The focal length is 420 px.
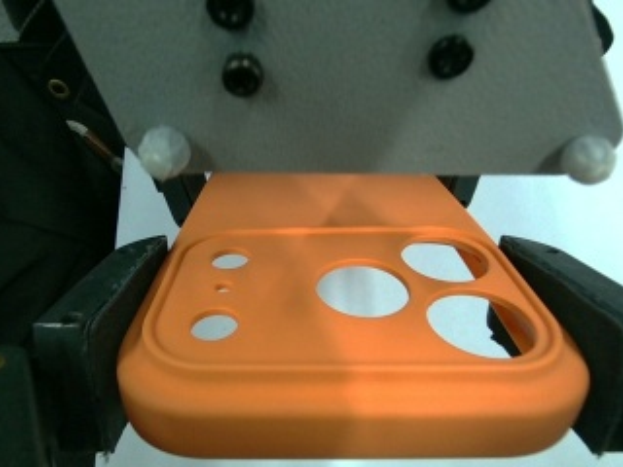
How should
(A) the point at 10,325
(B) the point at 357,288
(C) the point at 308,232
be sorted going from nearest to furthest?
(C) the point at 308,232
(B) the point at 357,288
(A) the point at 10,325

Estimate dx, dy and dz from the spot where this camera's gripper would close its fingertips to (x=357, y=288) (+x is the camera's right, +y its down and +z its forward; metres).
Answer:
(0.018, 0.019, 0.101)

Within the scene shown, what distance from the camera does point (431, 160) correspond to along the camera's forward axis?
0.089 m

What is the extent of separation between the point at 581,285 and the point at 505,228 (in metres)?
0.173

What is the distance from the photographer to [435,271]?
221 mm

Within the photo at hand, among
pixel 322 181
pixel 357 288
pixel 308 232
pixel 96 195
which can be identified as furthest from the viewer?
pixel 96 195

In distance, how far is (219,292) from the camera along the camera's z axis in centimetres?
7.4

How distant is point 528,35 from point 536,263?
4.1 centimetres

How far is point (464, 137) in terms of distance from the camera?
0.278 ft

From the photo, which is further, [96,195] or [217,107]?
[96,195]

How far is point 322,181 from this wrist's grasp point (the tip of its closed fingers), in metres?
0.028

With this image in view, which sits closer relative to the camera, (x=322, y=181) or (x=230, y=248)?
(x=230, y=248)

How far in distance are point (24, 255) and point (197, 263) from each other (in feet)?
0.685

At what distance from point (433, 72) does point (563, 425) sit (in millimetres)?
60

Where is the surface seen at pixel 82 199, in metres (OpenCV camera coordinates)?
(-0.153, -0.023, 0.276)

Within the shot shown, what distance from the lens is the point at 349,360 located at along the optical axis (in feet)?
0.205

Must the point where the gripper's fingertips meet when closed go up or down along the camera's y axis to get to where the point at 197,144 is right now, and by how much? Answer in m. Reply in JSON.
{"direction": "up", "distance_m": 0.026}

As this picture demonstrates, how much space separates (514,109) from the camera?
0.081m

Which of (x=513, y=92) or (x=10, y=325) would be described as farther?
(x=10, y=325)

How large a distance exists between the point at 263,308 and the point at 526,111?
0.061 metres

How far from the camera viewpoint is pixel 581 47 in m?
0.073

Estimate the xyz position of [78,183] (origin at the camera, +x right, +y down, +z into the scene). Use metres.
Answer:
(-0.156, -0.033, 0.276)

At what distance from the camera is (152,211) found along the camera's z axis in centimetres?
21.3

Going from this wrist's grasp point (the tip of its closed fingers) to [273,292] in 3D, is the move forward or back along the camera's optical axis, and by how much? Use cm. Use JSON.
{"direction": "back", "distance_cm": 3.8}

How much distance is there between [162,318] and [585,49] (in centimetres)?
8.5

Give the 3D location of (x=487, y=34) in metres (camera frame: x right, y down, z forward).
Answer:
(0.029, -0.033, 0.071)

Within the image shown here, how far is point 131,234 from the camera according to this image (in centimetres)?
20.9
